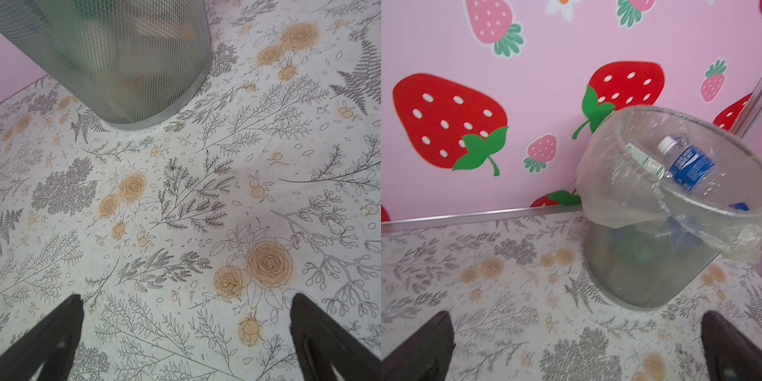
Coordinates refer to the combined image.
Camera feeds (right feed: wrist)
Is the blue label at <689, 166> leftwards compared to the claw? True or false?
False.
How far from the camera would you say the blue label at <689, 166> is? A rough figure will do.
17 inches.
